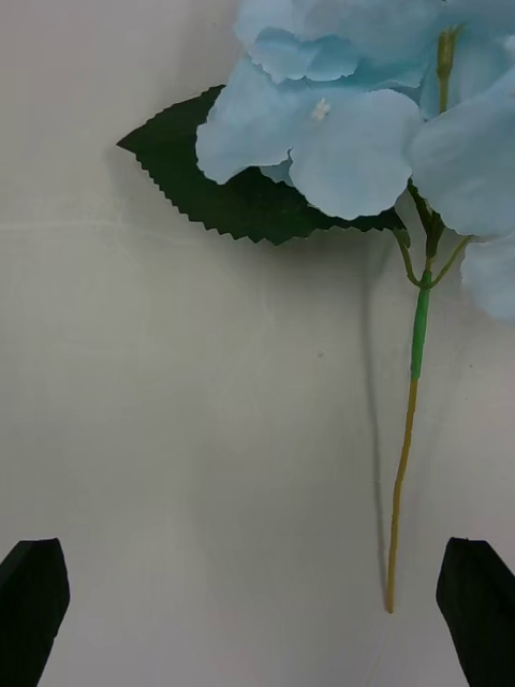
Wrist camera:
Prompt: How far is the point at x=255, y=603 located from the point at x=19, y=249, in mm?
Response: About 206 mm

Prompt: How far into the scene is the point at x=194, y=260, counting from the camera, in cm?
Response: About 18.3 cm

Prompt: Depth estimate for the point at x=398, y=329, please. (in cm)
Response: About 19.8 cm

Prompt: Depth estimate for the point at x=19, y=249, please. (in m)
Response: About 0.175 m

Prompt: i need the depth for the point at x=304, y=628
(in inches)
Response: About 8.8 in

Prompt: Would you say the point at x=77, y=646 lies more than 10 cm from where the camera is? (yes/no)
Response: Yes

